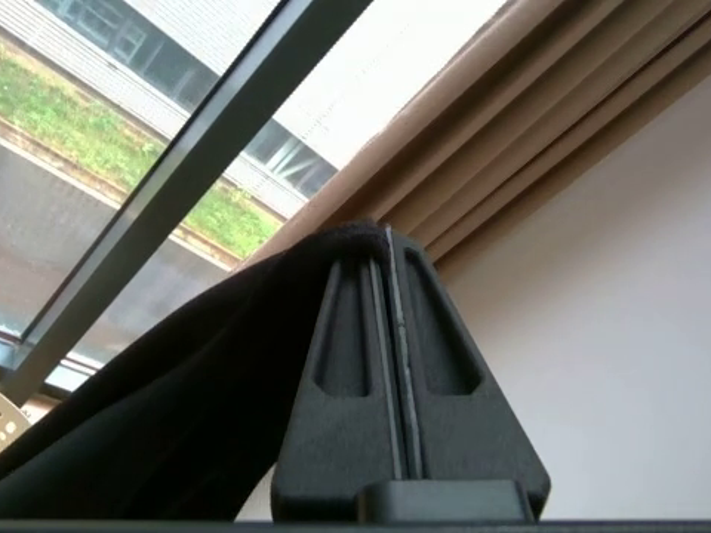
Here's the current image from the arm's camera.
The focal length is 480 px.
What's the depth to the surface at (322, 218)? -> The surface at (322, 218) lies at roughly 88.2 cm from the camera.
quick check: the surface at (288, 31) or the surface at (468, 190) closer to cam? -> From the camera's viewpoint, the closer of the surface at (288, 31) and the surface at (468, 190) is the surface at (288, 31).
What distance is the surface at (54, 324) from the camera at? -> The surface at (54, 324) is at a depth of 102.7 cm.
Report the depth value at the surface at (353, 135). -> By my estimate, the surface at (353, 135) is 102.6 cm from the camera.
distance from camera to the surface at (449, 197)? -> From the viewpoint of this photo, the surface at (449, 197) is 89.9 cm away.
